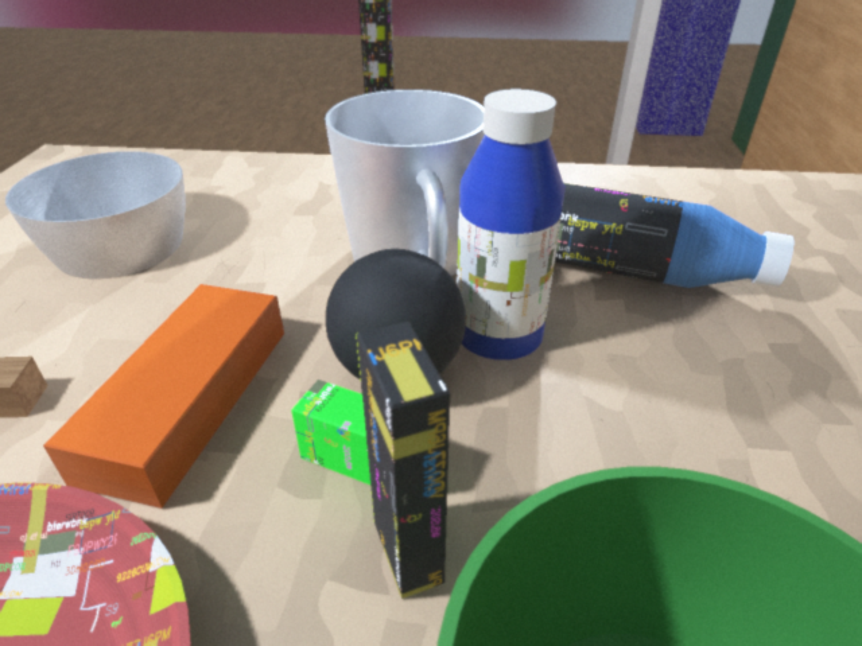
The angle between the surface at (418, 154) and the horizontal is 87°.
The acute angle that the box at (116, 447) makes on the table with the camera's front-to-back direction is 14°.
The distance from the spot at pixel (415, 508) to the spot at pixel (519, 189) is 143 mm.
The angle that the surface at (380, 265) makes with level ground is 11°.
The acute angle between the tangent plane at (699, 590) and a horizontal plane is 73°.
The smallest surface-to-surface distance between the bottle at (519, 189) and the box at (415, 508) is 100 mm.
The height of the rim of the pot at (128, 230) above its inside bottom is 43 mm.
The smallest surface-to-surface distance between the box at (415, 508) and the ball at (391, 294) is 50 mm.
